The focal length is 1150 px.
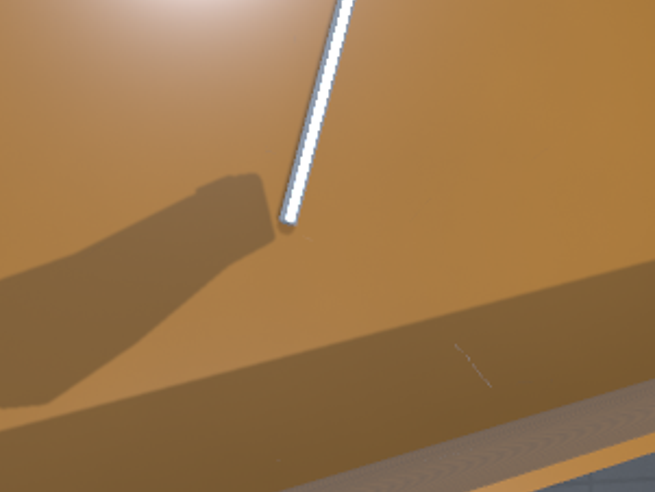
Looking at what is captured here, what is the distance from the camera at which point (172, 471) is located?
10.66 inches

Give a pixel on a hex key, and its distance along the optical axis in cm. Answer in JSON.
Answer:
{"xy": [331, 44], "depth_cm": 29.1}

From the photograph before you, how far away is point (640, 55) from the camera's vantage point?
318 millimetres

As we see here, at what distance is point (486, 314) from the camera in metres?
0.296

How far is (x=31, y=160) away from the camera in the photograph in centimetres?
27.2

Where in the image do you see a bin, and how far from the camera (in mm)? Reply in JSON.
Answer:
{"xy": [122, 273], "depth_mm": 274}

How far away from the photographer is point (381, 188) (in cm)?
29.3

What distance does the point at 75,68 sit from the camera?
27.8 centimetres

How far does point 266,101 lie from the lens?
289 millimetres

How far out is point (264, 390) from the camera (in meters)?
0.279
